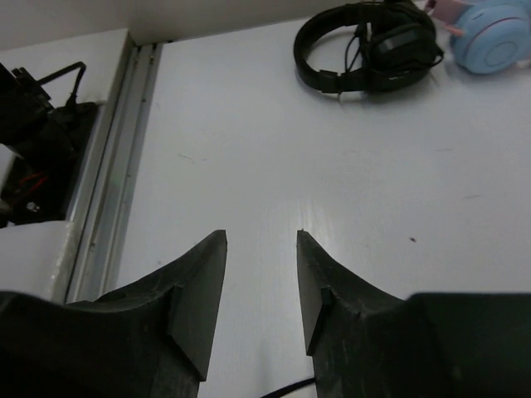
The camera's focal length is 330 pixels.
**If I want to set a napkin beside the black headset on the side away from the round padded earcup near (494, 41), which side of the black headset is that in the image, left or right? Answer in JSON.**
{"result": "left"}

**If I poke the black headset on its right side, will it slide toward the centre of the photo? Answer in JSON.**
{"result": "yes"}

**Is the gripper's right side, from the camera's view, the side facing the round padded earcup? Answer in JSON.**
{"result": "yes"}

